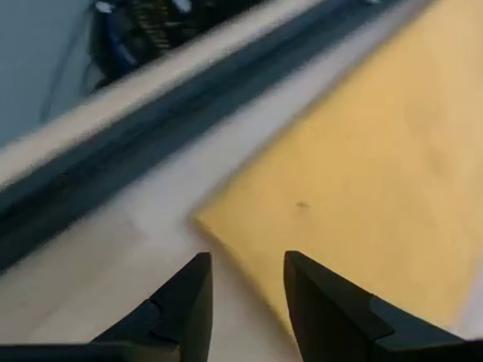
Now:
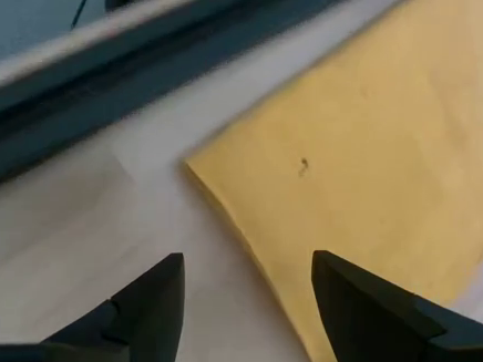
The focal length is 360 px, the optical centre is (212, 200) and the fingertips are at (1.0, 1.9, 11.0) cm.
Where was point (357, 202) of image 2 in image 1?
[352, 235]
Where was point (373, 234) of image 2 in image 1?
[371, 263]
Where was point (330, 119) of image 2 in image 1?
[321, 162]
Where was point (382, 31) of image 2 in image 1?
[361, 77]
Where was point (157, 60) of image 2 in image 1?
[162, 128]
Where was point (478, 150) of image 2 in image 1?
[455, 177]
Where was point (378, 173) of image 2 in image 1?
[369, 206]
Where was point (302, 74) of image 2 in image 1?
[294, 125]
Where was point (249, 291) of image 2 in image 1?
[266, 330]
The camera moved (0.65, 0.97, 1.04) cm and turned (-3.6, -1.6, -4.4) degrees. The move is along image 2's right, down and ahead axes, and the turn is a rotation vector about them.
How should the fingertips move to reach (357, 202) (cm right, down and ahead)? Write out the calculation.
Same point in image 1: (352, 235)
Lens distortion: small
Without the rotation = (352, 235) rotated by (3.6, 1.6, 4.4) degrees = (361, 224)
Parallax in y = 224 - 202 = 22 px
Pixels from centre = 224 - 200 = 24 px
Depth = (focal length · move down - pixels from centre · move ahead) / parallax = (360 · 0.97 - 24 · 1.04) / 22 = (349.2 - 24.96) / 22 = 324.24 / 22 = 14.7 cm
Right of the camera = (x - centre x) · depth / focal length = (357 - 212) · 14.7 / 360 = 5.9 cm
Down from the camera = (y - centre y) · depth / focal length = (202 - 200) · 14.7 / 360 = 0.1 cm
From the fingertips = (right, down, depth) - fingertips = (5.9, 0.1, 14.7) - (1.0, 1.9, 11.0) = (4.9, -1.8, 3.7) cm
Is that point where the fingertips would close? no
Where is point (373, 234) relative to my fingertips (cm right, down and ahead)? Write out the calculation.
Same point in image 1: (371, 263)
Lens distortion: small
Without the rotation = (371, 263) rotated by (3.6, 1.6, 4.4) degrees = (377, 253)
Parallax in y = 253 - 234 = 19 px
Pixels from centre = 253 - 200 = 53 px
Depth = (focal length · move down - pixels from centre · move ahead) / parallax = (360 · 0.97 - 53 · 1.04) / 19 = (349.2 - 55.12) / 19 = 294.08 / 19 = 15.5 cm
Right of the camera = (x - centre x) · depth / focal length = (373 - 212) · 15.5 / 360 = 6.9 cm
Down from the camera = (y - centre y) · depth / focal length = (234 - 200) · 15.5 / 360 = 1.5 cm
From the fingertips = (right, down, depth) - fingertips = (6.9, 1.5, 15.5) - (1.0, 1.9, 11.0) = (5.9, -0.4, 4.5) cm
Is that point where the fingertips would close? no
